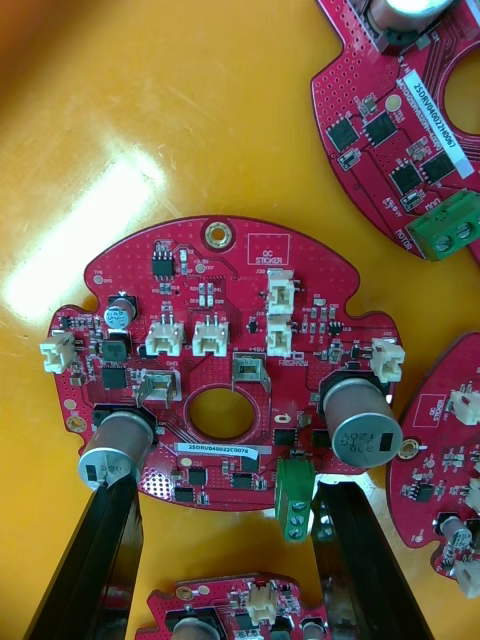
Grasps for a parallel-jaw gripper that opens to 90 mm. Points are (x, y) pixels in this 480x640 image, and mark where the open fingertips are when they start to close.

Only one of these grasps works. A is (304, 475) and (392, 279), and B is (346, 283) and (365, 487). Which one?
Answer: B

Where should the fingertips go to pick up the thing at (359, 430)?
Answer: [[289, 388], [422, 414]]

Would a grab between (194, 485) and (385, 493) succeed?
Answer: Yes

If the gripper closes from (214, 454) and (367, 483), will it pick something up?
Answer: Yes

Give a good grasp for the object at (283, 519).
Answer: [[236, 484], [343, 488]]

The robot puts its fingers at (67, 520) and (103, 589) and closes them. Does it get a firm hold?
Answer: No

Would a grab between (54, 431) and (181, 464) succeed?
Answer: Yes

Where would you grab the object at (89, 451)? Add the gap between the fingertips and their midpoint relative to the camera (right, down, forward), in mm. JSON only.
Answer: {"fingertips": [[98, 384], [136, 481]], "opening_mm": 34, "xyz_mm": [-31, 34, 108]}

